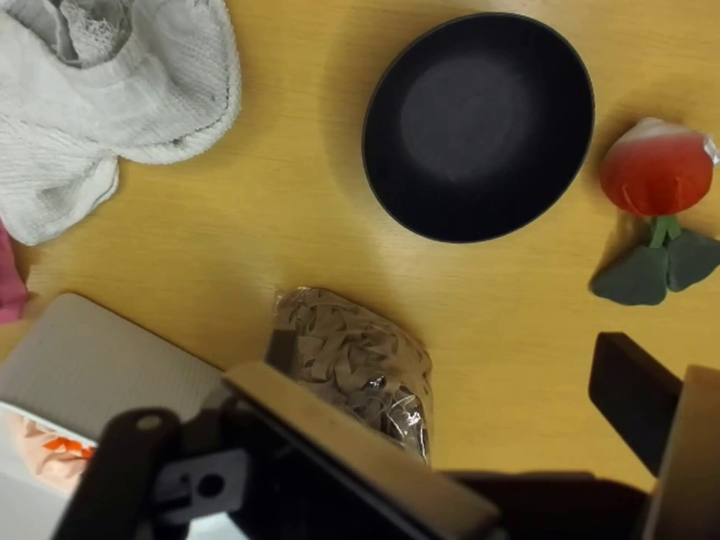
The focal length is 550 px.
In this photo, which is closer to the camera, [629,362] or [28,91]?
[629,362]

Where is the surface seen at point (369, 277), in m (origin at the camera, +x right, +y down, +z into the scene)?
(0.009, 0.008, 0.536)

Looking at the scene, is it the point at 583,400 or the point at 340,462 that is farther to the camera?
the point at 583,400

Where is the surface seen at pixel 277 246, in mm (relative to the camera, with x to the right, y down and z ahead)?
(-77, -22, 509)

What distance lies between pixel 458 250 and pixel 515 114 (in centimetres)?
13.6

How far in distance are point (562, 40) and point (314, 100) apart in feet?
0.61

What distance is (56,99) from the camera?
36.9 centimetres

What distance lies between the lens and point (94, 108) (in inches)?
13.90

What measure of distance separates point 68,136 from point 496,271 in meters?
0.39

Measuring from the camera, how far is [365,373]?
44.6 cm

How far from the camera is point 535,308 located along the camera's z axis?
0.57 meters

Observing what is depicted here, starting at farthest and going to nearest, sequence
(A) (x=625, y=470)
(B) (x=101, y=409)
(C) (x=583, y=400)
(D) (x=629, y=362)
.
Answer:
(A) (x=625, y=470), (C) (x=583, y=400), (B) (x=101, y=409), (D) (x=629, y=362)

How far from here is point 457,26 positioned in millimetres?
375

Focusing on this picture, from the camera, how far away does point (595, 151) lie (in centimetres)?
48.9

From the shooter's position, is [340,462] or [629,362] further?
[629,362]

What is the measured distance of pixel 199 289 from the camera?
525 mm

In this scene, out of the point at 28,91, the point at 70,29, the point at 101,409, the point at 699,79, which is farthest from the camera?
the point at 699,79

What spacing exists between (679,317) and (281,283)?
42.4cm

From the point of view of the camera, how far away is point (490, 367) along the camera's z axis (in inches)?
24.04

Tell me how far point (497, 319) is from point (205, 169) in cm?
32.7

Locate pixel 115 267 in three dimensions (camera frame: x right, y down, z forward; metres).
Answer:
(-0.228, -0.002, 0.504)

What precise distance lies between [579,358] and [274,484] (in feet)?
1.91

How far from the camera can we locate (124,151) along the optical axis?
0.41 metres
